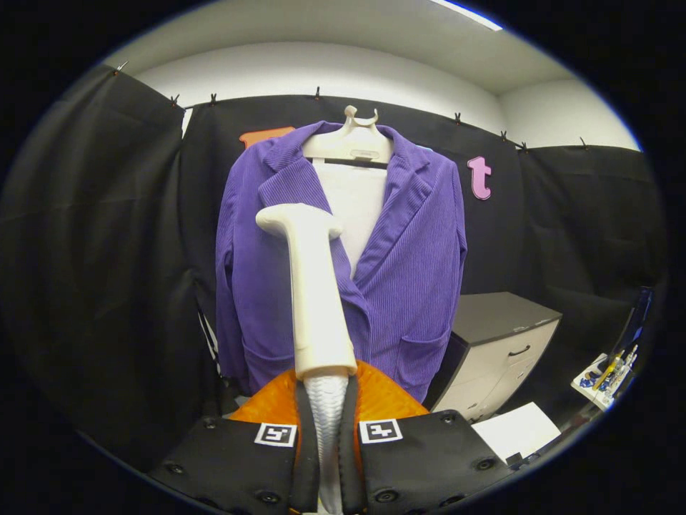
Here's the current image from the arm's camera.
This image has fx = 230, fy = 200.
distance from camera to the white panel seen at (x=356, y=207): 381 mm.
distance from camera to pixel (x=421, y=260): 394 mm.
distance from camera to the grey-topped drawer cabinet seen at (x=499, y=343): 466 mm.
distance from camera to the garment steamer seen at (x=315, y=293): 140 mm.
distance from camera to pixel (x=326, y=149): 386 mm.
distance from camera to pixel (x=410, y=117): 1074 mm.
